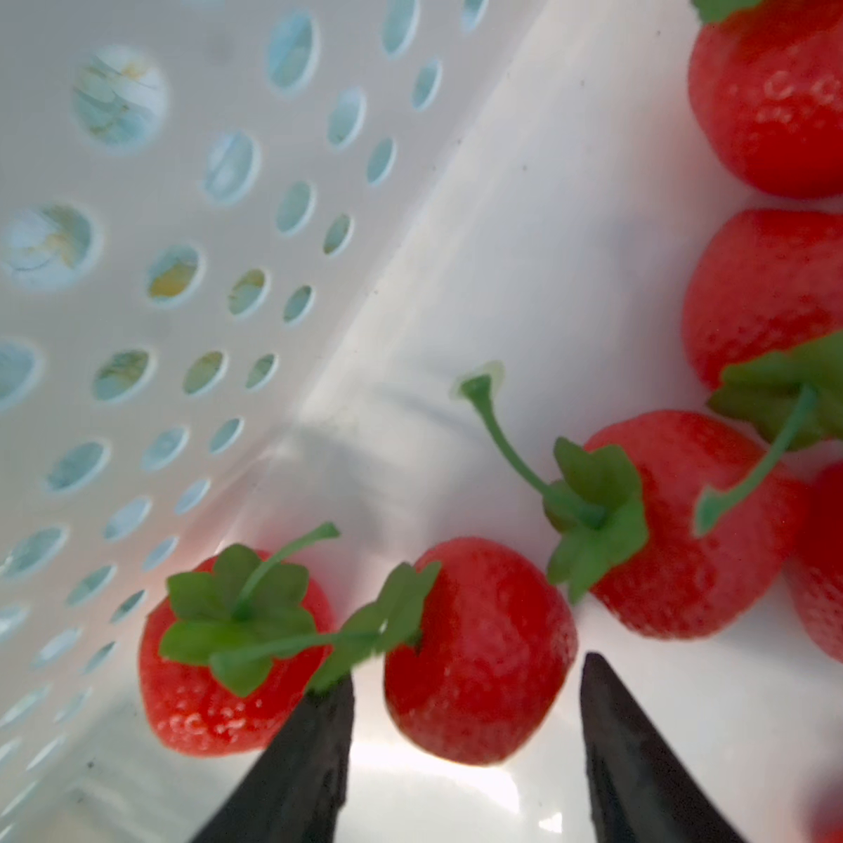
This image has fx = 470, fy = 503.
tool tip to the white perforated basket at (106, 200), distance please About 0.09 metres.
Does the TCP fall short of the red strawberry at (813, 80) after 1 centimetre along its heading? Yep.
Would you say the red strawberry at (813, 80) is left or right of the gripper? Right.
